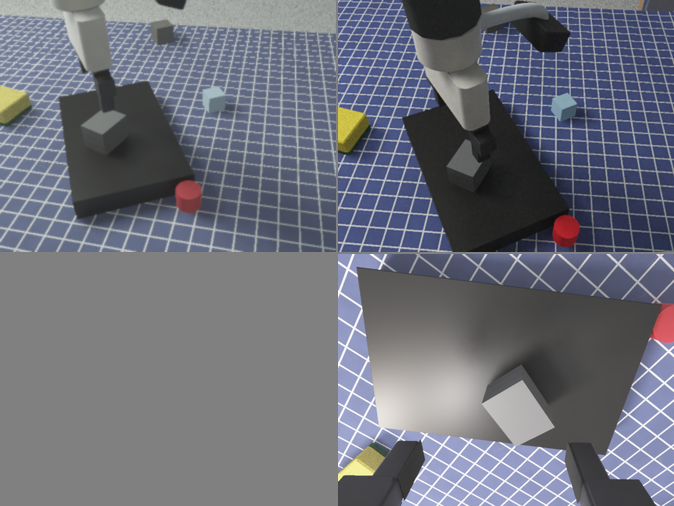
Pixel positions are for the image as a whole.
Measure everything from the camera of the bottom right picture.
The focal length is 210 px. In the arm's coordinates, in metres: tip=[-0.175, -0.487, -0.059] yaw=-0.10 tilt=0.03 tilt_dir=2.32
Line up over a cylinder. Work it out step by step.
Cylinder: pixel (664, 324)
Going straight down, the gripper lands at: (499, 414)
Offset right in the picture ≈ 0.131 m
Offset up in the picture ≈ 0.061 m
Picture right, in the arm's axes = (cos(yaw), sin(yaw)) = (cos(-0.10), sin(-0.10)) = (0.995, -0.100)
Picture up, in the arm's axes = (-sin(yaw), cos(yaw)) = (0.100, 0.995)
Move = offset right × picture right + offset up × picture up = 0.131 × (0.995, -0.100) + 0.061 × (0.100, 0.995) = (0.136, 0.048) m
Goal = tip + move = (-0.175, -0.487) + (0.136, 0.048) = (-0.039, -0.439) m
Distance to move = √(0.136² + 0.048²) = 0.144 m
Lined up to begin with (within 0.02 m)? 0.144 ≥ 0.02, so no
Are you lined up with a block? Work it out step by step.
Block: pixel (517, 406)
Going straight down, the gripper lands at: (499, 414)
Offset right in the picture ≈ 0.013 m
Offset up in the picture ≈ 0.007 m
Picture right, in the arm's axes = (cos(yaw), sin(yaw)) = (cos(-0.10), sin(-0.10)) = (0.995, -0.100)
Picture up, in the arm's axes = (-sin(yaw), cos(yaw)) = (0.100, 0.995)
Move = offset right × picture right + offset up × picture up = 0.013 × (0.995, -0.100) + 0.007 × (0.100, 0.995) = (0.014, 0.006) m
Goal = tip + move = (-0.175, -0.487) + (0.014, 0.006) = (-0.161, -0.481) m
Distance to move = √(0.014² + 0.006²) = 0.015 m
Lined up (within 0.02 m)? 0.015 < 0.02, so yes
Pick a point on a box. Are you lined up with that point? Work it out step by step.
Box: pixel (488, 338)
Going straight down, the gripper lands at: (499, 414)
Offset right in the picture ≈ -0.011 m
Offset up in the picture ≈ 0.051 m
Picture right, in the arm's axes = (cos(yaw), sin(yaw)) = (cos(-0.10), sin(-0.10)) = (0.995, -0.100)
Picture up, in the arm's axes = (-sin(yaw), cos(yaw)) = (0.100, 0.995)
Move = offset right × picture right + offset up × picture up = -0.011 × (0.995, -0.100) + 0.051 × (0.100, 0.995) = (-0.006, 0.052) m
Goal = tip + move = (-0.175, -0.487) + (-0.006, 0.052) = (-0.181, -0.435) m
Distance to move = √((-0.006)² + 0.052²) = 0.052 m
Lined up (within 0.02 m)? 0.052 ≥ 0.02, so no
